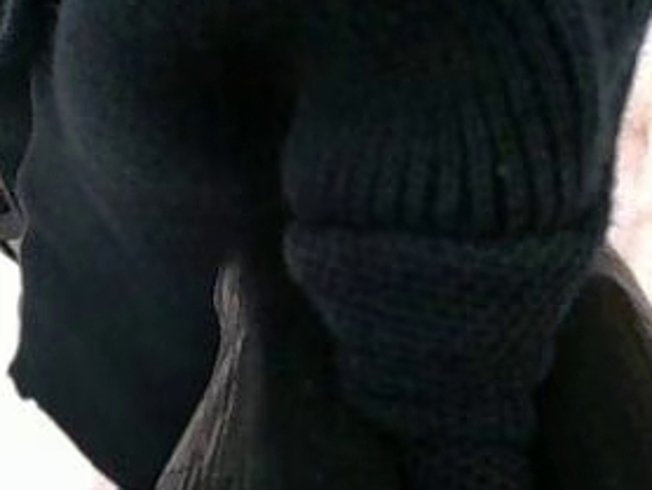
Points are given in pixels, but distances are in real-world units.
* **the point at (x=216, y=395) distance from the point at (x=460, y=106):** 2.5 cm
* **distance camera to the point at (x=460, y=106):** 5.6 cm
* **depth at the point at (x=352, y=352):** 6.1 cm
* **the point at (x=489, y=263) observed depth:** 5.6 cm
